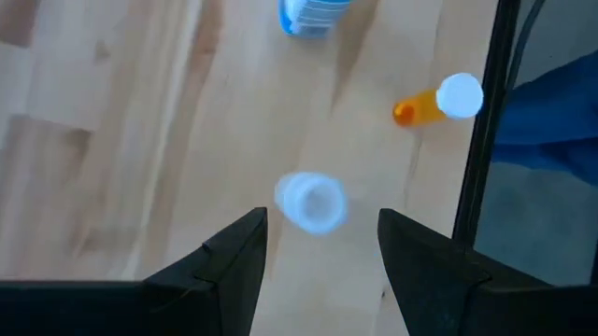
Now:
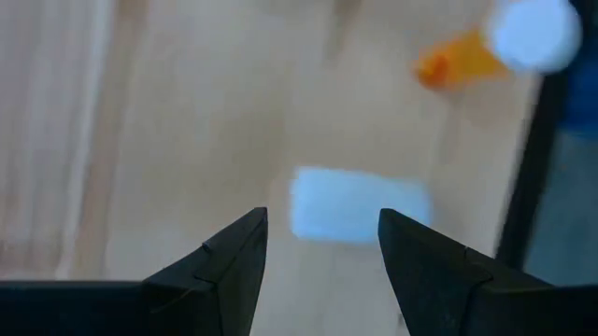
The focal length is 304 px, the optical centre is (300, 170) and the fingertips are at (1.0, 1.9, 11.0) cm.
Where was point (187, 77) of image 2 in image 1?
[235, 114]
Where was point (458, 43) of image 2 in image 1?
[420, 97]
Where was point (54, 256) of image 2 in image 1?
[130, 241]
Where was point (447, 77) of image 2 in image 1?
[413, 119]
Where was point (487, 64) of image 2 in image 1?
[438, 114]
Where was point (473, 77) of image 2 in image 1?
[430, 120]
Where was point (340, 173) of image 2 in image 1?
[338, 184]
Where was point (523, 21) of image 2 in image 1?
[456, 89]
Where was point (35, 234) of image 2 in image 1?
[118, 224]
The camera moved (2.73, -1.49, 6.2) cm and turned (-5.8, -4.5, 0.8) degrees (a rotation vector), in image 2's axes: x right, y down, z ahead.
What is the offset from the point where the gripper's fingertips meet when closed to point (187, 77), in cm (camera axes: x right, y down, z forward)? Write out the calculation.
In image 1: (235, 114)
Lens distortion: small
Corrected for the turn = (235, 114) rotated by (5.8, 4.5, -0.8) degrees = (257, 83)
Parallax in x = 257 - 187 = 70 px
Pixels from centre = 257 - 300 = -43 px
Depth = (focal length * move right - pixels from centre * move ahead) / parallax = (304 * 2.73 - (-43) * 6.2) / 70 = (829.92 - (-266.6)) / 70 = 1096.52 / 70 = 15.7 cm
Right of the camera = (x - centre x) * depth / focal length = (187 - 300) * 15.7 / 304 = -5.8 cm
Down from the camera = (y - centre y) * depth / focal length = (77 - 170) * 15.7 / 304 = -4.8 cm
Offset = (right, down, depth) - fingertips = (-5.8, -4.8, 15.7) - (1.0, 1.9, 11.0) = (-6.8, -6.7, 4.7) cm
If I closed now, would that point be between the fingertips? no
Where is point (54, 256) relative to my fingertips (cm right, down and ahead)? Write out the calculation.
In image 1: (130, 241)
Lens distortion: small
Corrected for the turn = (130, 241) rotated by (5.8, 4.5, -0.8) degrees = (164, 209)
Parallax in x = 164 - 54 = 110 px
Pixels from centre = 164 - 300 = -136 px
Depth = (focal length * move right - pixels from centre * move ahead) / parallax = (304 * 2.73 - (-136) * 6.2) / 110 = (829.92 - (-843.2)) / 110 = 1673.12 / 110 = 15.2 cm
Right of the camera ≈ -12.5 cm
Down from the camera ≈ 4.4 cm
Offset = (right, down, depth) - fingertips = (-12.5, 4.4, 15.2) - (1.0, 1.9, 11.0) = (-13.5, 2.5, 4.2) cm
If I closed now, would that point be between the fingertips? no
